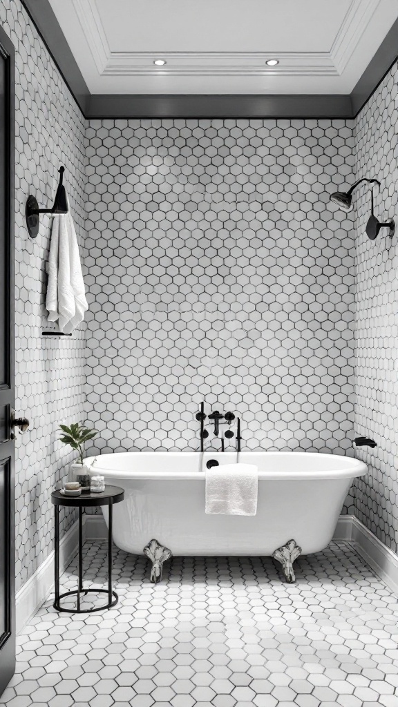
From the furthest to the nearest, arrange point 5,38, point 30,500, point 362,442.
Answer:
point 362,442 > point 30,500 > point 5,38

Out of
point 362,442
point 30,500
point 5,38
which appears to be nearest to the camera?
point 5,38

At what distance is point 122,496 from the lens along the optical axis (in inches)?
118

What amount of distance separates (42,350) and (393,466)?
200 cm

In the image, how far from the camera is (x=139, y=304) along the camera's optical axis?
13.3 feet

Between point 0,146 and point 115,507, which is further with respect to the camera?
point 115,507

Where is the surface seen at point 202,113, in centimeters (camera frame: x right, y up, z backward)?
(2, 164, -402)

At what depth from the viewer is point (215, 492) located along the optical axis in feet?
10.3

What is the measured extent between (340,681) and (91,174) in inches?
132

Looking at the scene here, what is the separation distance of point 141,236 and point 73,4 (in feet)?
4.83

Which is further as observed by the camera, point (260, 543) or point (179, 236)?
point (179, 236)

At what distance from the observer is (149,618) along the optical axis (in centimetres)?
278

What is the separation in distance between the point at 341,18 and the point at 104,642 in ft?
11.0

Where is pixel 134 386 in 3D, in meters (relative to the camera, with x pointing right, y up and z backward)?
(-0.45, -0.23, -4.06)

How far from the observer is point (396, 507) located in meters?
3.21

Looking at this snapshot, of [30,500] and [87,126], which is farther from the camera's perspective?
[87,126]

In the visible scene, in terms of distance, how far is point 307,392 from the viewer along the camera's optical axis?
4066mm

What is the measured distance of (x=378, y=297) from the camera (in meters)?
3.54

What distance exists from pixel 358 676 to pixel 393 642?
0.36 meters

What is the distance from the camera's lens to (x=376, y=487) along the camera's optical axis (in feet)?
11.7

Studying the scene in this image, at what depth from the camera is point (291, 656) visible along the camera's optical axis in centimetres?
242

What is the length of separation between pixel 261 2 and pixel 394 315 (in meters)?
1.78

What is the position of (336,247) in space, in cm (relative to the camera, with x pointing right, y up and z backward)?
(95, 74, -407)
